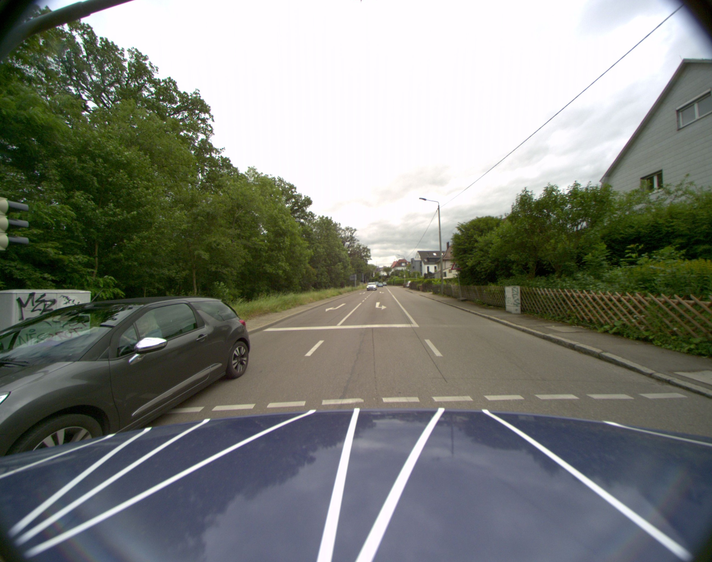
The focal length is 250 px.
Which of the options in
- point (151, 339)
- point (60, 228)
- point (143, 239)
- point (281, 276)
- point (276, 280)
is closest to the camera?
point (151, 339)

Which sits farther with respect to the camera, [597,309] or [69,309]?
[597,309]

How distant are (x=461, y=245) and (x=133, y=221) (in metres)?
16.9

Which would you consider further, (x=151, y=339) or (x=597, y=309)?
(x=597, y=309)

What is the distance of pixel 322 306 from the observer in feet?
59.7

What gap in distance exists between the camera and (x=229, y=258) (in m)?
16.4

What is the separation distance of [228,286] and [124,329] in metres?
16.3

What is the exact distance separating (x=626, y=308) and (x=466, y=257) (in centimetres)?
902

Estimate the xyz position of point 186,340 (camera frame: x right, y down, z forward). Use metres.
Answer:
(-2.45, 0.80, 3.57)

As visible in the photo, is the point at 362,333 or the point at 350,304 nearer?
the point at 362,333

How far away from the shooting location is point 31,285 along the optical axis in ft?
23.3

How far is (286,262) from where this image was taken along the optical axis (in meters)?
29.8

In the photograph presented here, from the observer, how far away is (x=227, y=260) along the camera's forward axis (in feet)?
53.8

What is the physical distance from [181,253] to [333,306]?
34.8 feet

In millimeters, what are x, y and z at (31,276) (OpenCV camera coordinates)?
(-9390, -212, 7199)

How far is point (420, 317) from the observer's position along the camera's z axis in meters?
11.4

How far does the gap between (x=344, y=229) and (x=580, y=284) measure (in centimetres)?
7389

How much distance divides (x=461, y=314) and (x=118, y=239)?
1464cm

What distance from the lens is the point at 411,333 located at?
7.89m

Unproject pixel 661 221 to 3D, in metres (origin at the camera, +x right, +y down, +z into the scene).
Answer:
(10.24, -2.12, 8.43)

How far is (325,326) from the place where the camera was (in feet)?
32.3

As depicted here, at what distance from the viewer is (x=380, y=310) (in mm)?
14236

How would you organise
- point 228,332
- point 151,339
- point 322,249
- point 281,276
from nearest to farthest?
point 151,339 < point 228,332 < point 281,276 < point 322,249
